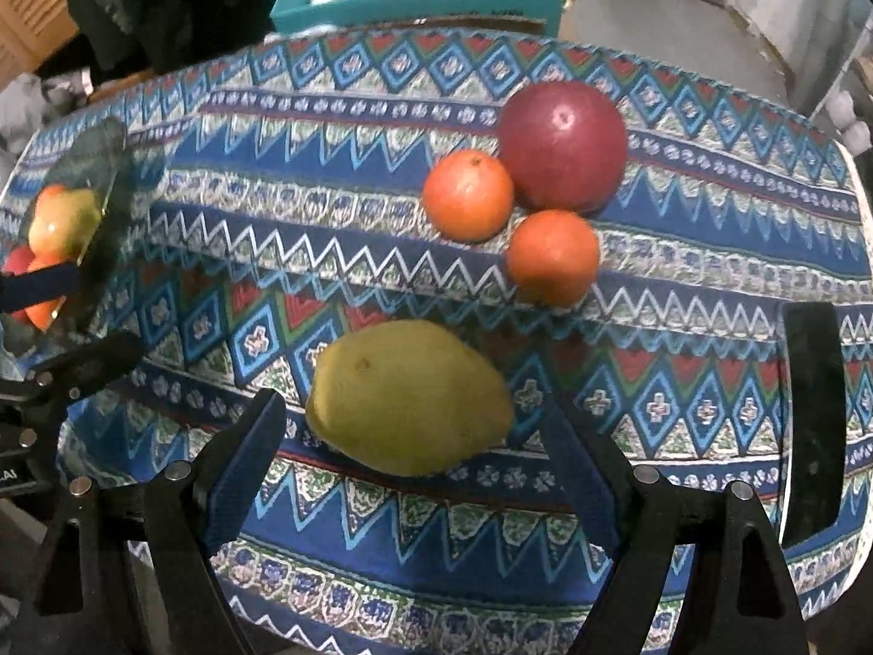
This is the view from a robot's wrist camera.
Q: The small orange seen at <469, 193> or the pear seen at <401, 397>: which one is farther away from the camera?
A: the small orange
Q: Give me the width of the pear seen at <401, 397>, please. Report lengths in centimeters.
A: 6 centimeters
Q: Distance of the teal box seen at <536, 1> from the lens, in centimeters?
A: 31 centimeters
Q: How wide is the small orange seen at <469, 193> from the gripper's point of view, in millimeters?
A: 44 millimeters
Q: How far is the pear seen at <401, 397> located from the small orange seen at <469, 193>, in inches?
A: 4 inches
